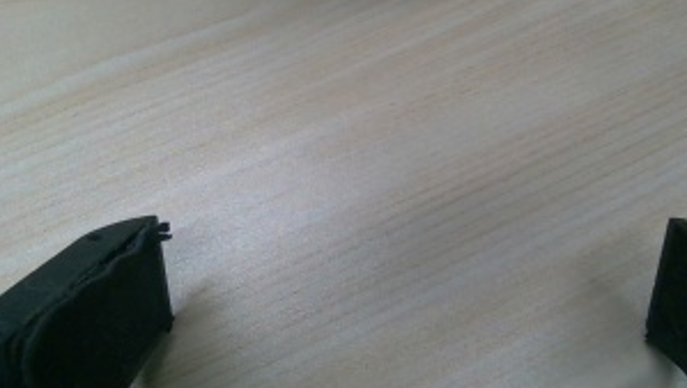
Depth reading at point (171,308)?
About 10 cm.
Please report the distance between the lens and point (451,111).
About 12 cm.
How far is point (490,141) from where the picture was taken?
About 12 cm.
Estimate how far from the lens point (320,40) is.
About 13 cm.
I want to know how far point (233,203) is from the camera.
About 11 cm.
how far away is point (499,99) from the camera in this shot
About 12 cm.
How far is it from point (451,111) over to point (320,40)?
About 4 cm.
